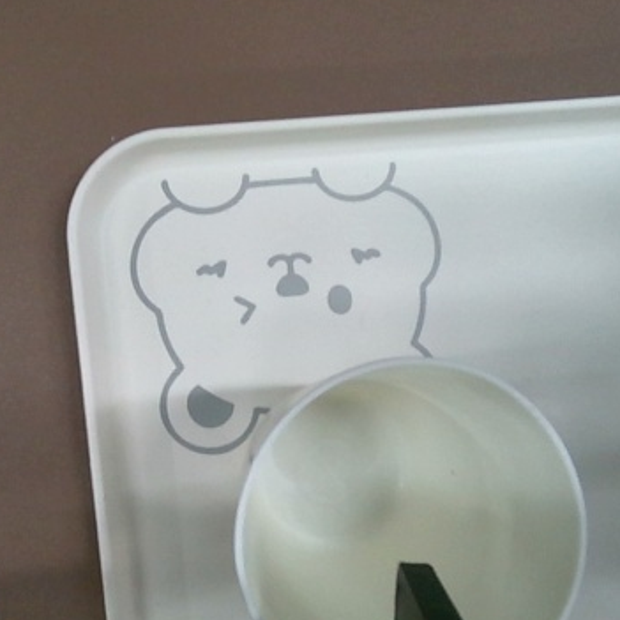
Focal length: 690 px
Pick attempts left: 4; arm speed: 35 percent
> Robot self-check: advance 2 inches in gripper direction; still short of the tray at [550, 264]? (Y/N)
Y.
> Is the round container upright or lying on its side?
It is standing upright with its open top facing up.
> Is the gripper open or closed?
It can't be told, because only one dark tip is visible at the bottom edge.
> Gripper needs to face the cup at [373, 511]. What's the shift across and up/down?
Roughly 2.2 inches right and 0.0 inches up.
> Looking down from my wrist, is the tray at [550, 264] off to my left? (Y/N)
N.
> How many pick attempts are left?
4 attempts
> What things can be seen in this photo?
A white cup, a white tray with a cartoon bear, a brown surface and a dark gripper tip
